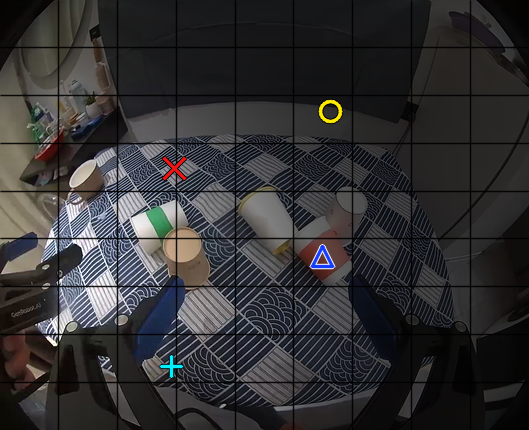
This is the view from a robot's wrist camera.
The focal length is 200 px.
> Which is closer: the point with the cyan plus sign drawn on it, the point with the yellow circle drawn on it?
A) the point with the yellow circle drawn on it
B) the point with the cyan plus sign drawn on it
B) the point with the cyan plus sign drawn on it
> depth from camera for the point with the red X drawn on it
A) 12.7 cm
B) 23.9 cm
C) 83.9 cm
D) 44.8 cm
D) 44.8 cm
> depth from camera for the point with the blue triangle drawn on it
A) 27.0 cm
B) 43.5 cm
A) 27.0 cm
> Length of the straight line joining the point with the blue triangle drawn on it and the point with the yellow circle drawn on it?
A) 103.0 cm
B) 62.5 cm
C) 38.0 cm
B) 62.5 cm
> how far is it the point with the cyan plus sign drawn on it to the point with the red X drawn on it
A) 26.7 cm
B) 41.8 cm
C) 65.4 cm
B) 41.8 cm
